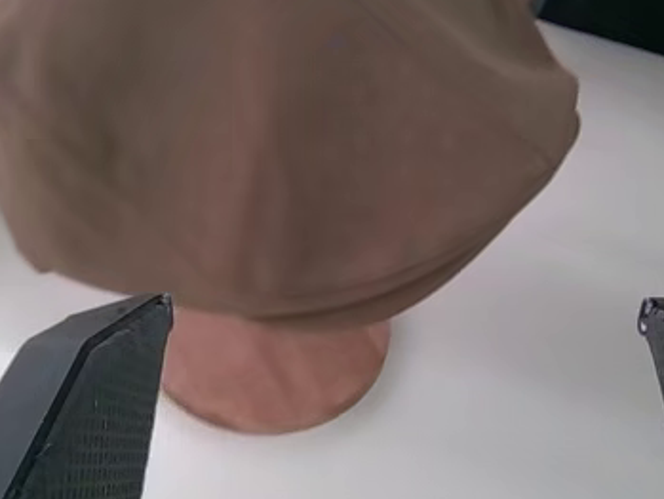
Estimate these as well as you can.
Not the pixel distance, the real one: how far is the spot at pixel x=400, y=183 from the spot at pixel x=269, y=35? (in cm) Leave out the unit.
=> 6
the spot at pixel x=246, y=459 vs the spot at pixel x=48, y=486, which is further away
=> spot at pixel x=246, y=459
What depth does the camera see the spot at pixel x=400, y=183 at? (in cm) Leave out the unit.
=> 24
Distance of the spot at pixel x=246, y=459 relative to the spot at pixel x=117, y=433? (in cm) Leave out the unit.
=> 29
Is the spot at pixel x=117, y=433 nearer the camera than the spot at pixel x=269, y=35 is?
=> Yes.
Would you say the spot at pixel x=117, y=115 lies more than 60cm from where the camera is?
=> No.
